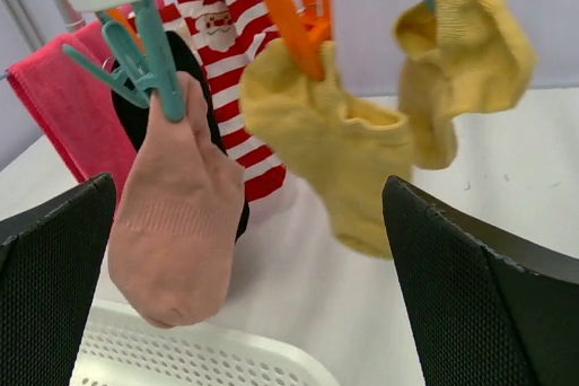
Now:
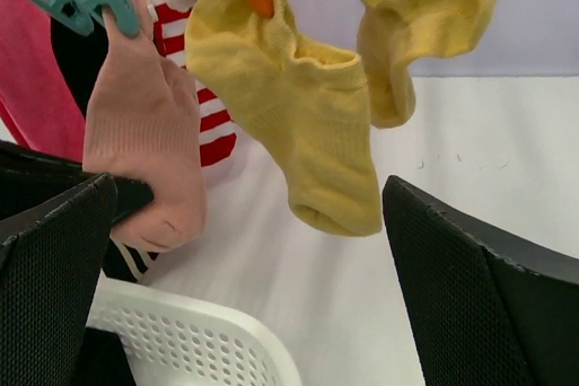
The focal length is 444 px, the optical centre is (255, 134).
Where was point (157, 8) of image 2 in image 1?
[200, 51]
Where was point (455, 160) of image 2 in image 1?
[502, 181]
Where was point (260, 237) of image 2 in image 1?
[305, 264]
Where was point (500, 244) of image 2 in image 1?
on the gripper
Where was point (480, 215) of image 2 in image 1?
[529, 238]
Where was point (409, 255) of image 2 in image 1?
on the gripper
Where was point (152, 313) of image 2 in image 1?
[204, 343]
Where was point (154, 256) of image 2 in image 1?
hidden
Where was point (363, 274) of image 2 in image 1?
hidden
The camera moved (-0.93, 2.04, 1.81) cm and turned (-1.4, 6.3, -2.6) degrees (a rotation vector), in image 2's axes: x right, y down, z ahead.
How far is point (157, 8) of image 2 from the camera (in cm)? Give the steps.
Same point in image 1: (200, 51)
Lens distortion: small
With the camera's turn undone = (200, 51) rotated by (1.4, -6.3, 2.6) degrees = (153, 34)
Shift in y = 34 - 8 = 26 px
Pixels from centre = 34 - 134 = -100 px
Depth = (focal length × move down - pixels from centre × move ahead) / shift = (444 × 2.04 - (-100) × 1.81) / 26 = (905.76 - (-181)) / 26 = 1086.76 / 26 = 41.8 cm
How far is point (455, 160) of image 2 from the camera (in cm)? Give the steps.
Same point in image 1: (502, 181)
Lens distortion: small
With the camera's turn undone = (502, 181) rotated by (1.4, -6.3, 2.6) degrees = (439, 177)
Shift in y = 177 - 160 = 17 px
Pixels from centre = 177 - 134 = 43 px
Depth = (focal length × move down - pixels from centre × move ahead) / shift = (444 × 2.04 - 43 × 1.81) / 17 = (905.76 - 77.83) / 17 = 827.93 / 17 = 48.7 cm
